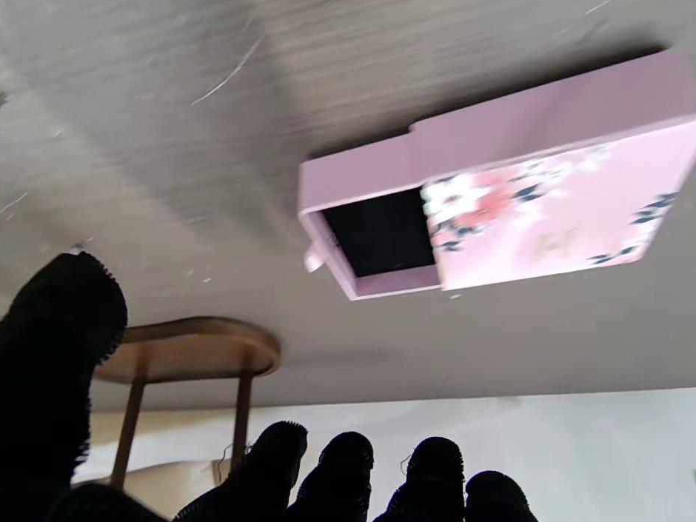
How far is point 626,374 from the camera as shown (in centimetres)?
48.6

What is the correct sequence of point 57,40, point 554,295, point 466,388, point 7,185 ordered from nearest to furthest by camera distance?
1. point 57,40
2. point 7,185
3. point 554,295
4. point 466,388

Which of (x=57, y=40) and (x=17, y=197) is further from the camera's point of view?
(x=17, y=197)

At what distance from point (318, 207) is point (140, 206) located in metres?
0.108

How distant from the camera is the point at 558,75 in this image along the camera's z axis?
166mm

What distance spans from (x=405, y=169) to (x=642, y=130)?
78mm

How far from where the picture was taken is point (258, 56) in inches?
5.92

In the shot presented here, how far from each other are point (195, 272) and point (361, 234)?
5.10 inches

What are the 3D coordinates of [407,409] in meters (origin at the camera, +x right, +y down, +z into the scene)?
(0.081, 0.207, 0.568)

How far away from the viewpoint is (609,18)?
0.149 m

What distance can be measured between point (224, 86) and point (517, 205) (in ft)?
0.415

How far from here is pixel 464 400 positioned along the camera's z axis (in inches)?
22.20

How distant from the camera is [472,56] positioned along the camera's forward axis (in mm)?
157

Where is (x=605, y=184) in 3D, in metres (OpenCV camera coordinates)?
(0.096, -0.028, 0.166)

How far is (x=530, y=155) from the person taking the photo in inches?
6.03

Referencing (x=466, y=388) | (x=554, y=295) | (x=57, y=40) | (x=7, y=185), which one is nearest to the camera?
(x=57, y=40)

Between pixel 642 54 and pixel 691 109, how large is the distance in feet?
0.105

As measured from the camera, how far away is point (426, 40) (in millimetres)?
151

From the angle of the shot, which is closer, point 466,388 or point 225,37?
point 225,37

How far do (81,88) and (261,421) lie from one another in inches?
20.78

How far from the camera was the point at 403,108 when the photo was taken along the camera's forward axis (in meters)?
0.174

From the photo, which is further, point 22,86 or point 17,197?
point 17,197

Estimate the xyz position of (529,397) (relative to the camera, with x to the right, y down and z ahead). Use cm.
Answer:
(23.7, 18.2, 55.6)
